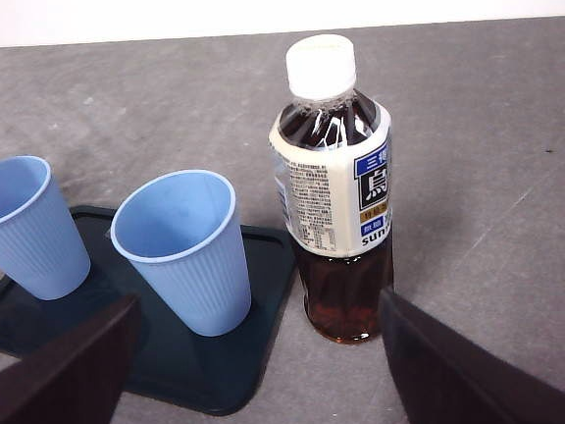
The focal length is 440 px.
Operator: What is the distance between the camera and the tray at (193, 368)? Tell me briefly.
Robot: It's about 31.5 cm away.
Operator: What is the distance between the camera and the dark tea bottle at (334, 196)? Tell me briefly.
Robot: It's about 21.5 cm away.
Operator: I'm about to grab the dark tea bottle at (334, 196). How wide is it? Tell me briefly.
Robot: 5.6 cm, roughly.
